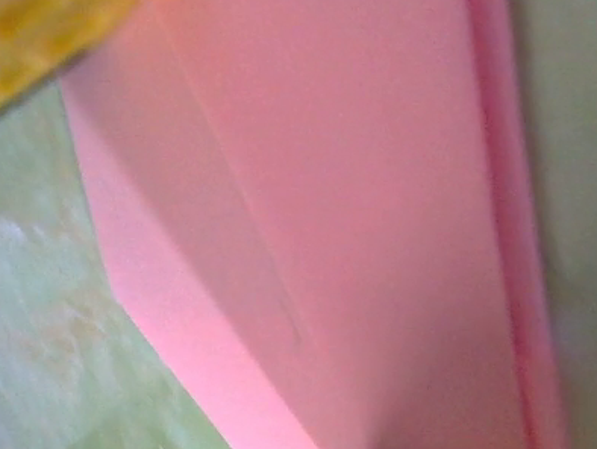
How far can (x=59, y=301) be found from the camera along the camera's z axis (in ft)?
0.549

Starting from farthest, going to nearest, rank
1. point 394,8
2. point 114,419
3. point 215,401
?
point 114,419, point 215,401, point 394,8

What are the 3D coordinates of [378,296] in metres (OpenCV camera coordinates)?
(0.011, 0.010, 0.081)

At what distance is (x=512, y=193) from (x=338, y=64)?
0.093 ft

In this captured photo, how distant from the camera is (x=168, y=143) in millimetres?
109

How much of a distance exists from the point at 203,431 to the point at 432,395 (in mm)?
67

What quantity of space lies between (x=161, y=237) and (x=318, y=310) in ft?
0.140

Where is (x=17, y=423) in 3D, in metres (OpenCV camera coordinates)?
(-0.110, 0.079, 0.237)

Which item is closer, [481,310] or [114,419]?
[481,310]

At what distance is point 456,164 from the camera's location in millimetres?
67

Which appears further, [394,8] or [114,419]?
[114,419]

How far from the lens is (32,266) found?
17.5cm

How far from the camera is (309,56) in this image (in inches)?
3.14

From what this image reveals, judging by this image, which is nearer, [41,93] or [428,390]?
[428,390]

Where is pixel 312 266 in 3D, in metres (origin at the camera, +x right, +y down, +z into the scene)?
(0.002, 0.006, 0.090)

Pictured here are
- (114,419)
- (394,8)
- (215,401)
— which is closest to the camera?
(394,8)

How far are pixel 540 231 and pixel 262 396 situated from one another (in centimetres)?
6.5

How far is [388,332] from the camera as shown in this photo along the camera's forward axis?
0.267ft

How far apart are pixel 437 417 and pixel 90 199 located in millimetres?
94

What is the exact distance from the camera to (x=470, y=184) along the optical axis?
6.7 centimetres

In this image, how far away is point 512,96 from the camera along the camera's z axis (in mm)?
61

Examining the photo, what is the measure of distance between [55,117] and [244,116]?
6.6 centimetres

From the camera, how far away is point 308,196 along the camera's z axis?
0.086 m
